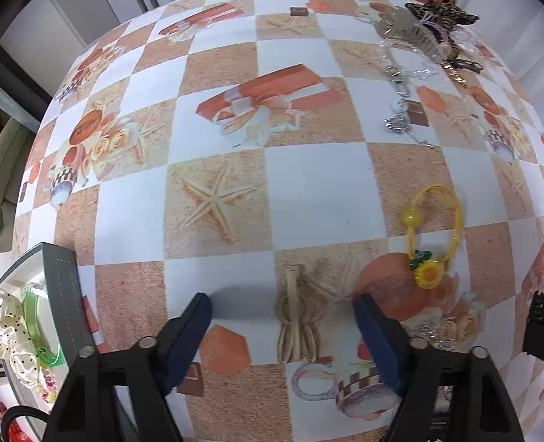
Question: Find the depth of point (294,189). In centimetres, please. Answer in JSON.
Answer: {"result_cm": 13.3}

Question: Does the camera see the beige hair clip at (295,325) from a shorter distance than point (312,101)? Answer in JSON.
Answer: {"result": true}

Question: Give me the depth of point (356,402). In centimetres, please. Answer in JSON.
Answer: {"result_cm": 10.0}

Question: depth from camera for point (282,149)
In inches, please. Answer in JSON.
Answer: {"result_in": 5.5}

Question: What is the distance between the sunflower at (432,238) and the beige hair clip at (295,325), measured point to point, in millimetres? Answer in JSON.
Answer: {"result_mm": 101}

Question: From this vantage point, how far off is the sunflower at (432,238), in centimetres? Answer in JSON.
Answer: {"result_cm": 12.1}

